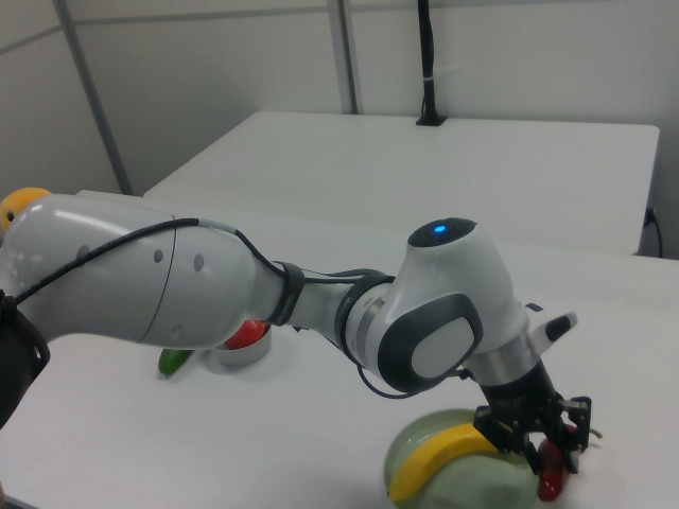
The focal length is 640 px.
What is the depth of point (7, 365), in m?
0.43
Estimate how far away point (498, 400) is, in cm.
70.2
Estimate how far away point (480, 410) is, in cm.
78.0
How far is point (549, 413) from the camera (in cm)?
72.1
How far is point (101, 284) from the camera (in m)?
0.47
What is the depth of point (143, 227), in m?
0.49
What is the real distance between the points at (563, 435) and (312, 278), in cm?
35.6
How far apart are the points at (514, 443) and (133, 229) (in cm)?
52.9
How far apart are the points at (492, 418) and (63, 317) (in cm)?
50.5
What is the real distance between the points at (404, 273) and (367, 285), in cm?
6.2
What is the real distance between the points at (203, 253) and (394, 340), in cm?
20.1
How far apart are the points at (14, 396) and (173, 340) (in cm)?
11.7
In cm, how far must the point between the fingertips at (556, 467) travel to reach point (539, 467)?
2.0
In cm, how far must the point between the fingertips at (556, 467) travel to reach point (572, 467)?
2.9
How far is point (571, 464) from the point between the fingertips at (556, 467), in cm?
3.1
